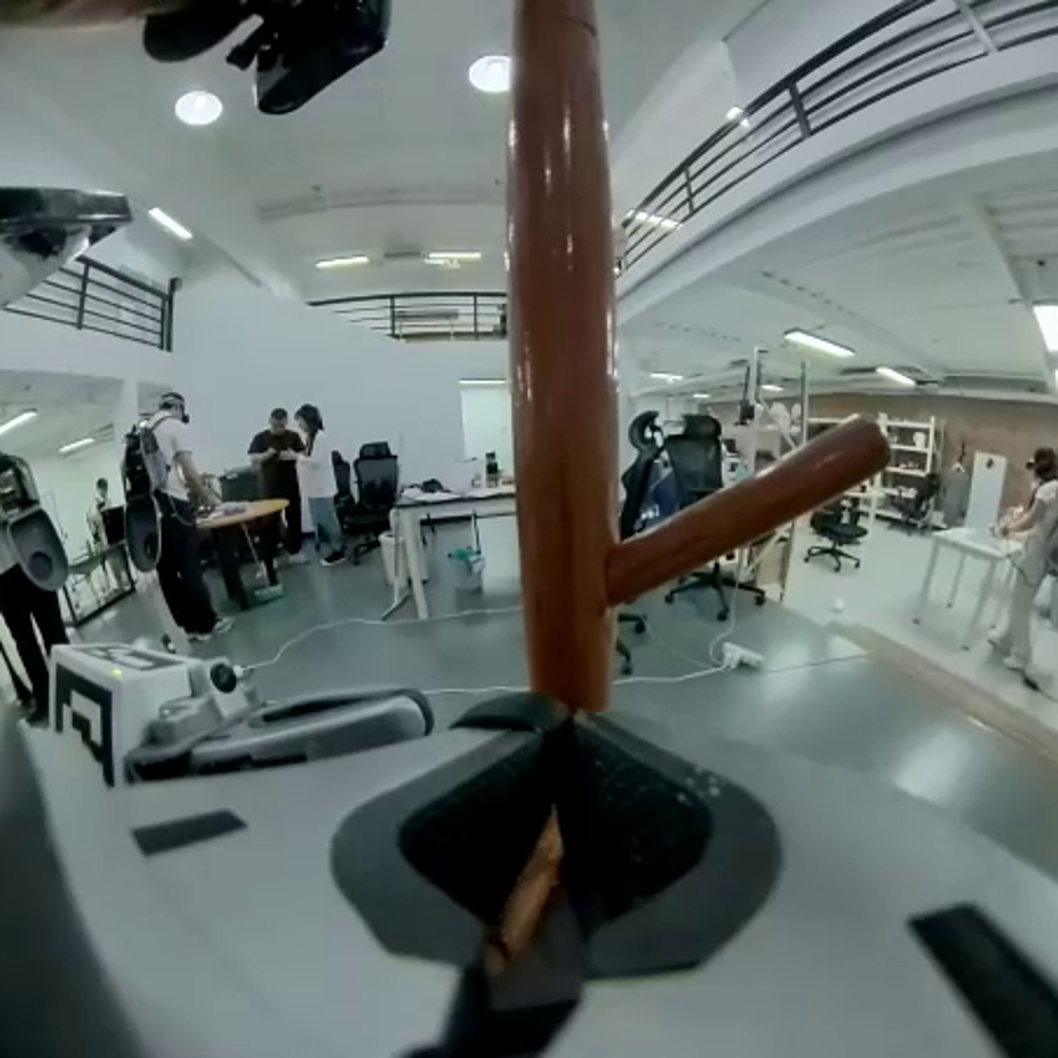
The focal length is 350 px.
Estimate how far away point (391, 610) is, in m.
2.244
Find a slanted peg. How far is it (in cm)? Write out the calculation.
Location: (736, 521)
Endpoints: (730, 487), (758, 539)
Apparent span = sqrt((758 - 730)^2 + (539 - 487)^2) = 59 px
True span: about 1.6 cm
Depth = focal length * true span / apparent span = 350 * 1.6 / 59 = 9.5 cm
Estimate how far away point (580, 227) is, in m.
0.097
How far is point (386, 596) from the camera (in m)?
2.479
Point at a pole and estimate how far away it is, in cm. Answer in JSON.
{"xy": [561, 342], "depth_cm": 10.1}
